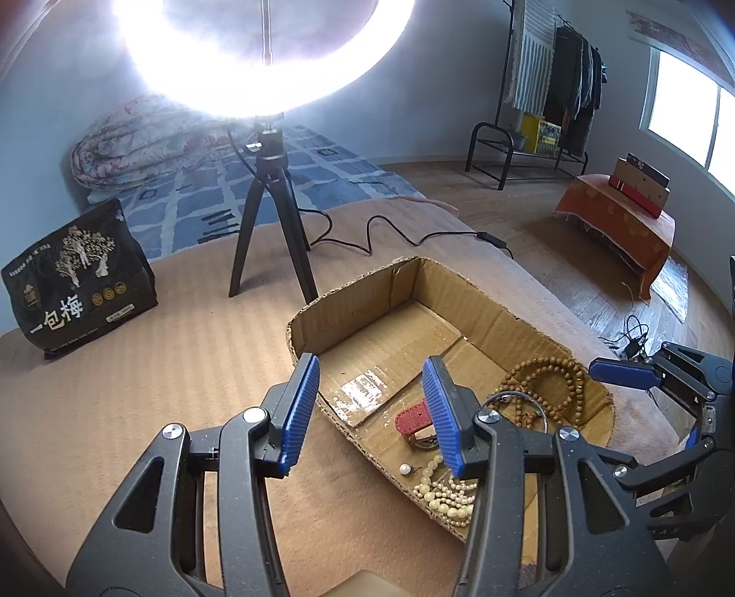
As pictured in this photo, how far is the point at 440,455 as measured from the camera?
0.192 m

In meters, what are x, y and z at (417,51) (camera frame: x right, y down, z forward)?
(0.295, -1.439, 1.239)

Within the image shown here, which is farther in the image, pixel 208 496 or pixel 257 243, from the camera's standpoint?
pixel 257 243

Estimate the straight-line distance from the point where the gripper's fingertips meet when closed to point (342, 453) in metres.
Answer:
0.120

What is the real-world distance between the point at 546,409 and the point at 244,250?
35.6 cm

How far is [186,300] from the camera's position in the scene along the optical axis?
310 mm

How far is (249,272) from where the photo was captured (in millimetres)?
356

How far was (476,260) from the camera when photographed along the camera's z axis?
0.409m

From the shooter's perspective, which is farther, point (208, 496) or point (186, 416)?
point (186, 416)

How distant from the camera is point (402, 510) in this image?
0.540 feet

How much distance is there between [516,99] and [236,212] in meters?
1.748

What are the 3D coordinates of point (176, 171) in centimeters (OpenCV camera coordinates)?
(-64.4, -39.7, 72.7)

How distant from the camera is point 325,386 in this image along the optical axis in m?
0.237

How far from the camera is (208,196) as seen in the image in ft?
1.875

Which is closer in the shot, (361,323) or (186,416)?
(186,416)

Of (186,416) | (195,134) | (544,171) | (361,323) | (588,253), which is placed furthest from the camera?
(544,171)

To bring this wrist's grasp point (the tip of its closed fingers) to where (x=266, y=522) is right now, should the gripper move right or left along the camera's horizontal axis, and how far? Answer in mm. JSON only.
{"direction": "left", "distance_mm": 22}

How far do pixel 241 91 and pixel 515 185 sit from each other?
1929 mm

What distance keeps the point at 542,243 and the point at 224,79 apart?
131.0cm

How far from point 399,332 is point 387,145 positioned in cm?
164.6

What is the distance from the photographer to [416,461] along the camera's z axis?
19.3 cm

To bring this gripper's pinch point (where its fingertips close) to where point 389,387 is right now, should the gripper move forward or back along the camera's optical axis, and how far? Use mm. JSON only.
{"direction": "forward", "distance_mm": 109}

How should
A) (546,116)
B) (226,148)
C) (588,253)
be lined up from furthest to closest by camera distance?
(546,116) → (588,253) → (226,148)

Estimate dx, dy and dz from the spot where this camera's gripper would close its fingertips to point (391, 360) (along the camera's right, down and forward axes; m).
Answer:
(0.021, 0.031, 0.130)

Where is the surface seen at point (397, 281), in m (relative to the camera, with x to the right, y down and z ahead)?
(0.029, -0.009, 0.292)

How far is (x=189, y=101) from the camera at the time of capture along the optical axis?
162mm

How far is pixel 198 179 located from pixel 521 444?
0.873 meters
